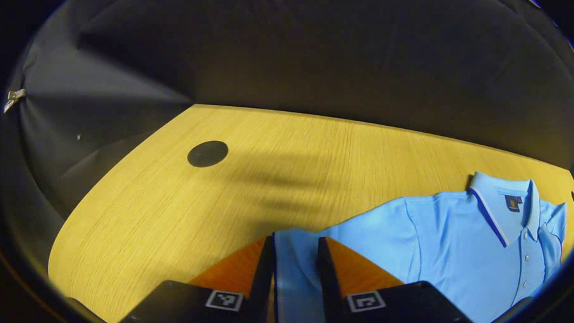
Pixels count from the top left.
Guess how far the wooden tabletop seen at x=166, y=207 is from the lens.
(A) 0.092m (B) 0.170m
B
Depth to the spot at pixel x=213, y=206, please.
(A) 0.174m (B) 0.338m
A
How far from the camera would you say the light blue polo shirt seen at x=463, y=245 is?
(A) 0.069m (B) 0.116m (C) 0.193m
B
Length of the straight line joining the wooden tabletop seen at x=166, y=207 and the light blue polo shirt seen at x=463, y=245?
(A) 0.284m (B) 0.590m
A
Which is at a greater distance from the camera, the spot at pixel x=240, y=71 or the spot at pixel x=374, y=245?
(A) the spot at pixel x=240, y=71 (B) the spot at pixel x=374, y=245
A
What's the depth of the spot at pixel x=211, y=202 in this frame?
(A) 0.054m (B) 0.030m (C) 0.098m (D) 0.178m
D
